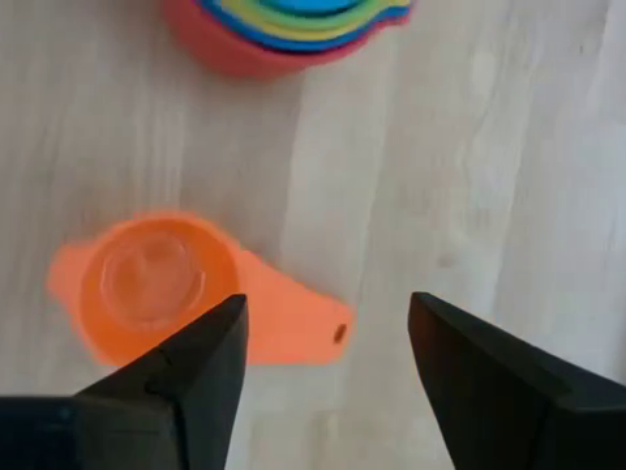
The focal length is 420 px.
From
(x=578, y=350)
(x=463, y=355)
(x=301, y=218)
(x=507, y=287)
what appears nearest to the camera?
(x=463, y=355)

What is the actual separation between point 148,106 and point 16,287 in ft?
0.278

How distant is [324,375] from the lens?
21.2cm

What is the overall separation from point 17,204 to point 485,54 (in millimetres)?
232

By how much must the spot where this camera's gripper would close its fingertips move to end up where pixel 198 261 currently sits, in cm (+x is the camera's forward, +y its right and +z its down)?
(6.3, -5.1, -0.8)

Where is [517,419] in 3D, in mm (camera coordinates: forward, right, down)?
(65, 31, 28)

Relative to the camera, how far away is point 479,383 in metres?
0.075

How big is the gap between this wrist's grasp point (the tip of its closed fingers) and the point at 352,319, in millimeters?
109

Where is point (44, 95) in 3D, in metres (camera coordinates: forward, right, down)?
(0.145, -0.097, -0.050)

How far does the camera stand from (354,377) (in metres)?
0.221

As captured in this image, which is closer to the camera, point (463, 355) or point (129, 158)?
point (463, 355)

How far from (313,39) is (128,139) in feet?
0.269

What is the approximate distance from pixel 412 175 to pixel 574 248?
0.458 feet

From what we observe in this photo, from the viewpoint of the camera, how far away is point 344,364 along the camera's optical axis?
0.712 ft

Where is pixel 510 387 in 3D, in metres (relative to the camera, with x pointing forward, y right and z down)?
(0.067, 0.031, 0.024)

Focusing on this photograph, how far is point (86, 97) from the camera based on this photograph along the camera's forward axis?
0.151m

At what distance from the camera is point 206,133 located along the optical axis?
17.2 cm

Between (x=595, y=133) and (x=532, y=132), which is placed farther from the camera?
(x=595, y=133)

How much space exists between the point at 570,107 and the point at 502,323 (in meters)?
0.136

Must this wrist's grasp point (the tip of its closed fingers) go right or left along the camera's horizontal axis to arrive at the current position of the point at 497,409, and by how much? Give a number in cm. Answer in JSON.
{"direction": "right", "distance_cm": 2.7}

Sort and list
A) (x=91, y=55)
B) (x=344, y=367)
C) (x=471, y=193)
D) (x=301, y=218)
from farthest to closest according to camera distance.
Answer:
(x=471, y=193) > (x=344, y=367) > (x=301, y=218) > (x=91, y=55)

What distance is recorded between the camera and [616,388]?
2.48 inches

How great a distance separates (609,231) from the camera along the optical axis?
0.968 ft

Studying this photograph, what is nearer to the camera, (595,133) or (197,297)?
(197,297)

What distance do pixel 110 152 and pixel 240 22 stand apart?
0.246 feet

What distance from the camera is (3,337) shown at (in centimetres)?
14.9

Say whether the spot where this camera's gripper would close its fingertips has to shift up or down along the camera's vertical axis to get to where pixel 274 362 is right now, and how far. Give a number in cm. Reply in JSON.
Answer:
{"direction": "down", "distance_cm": 4.0}
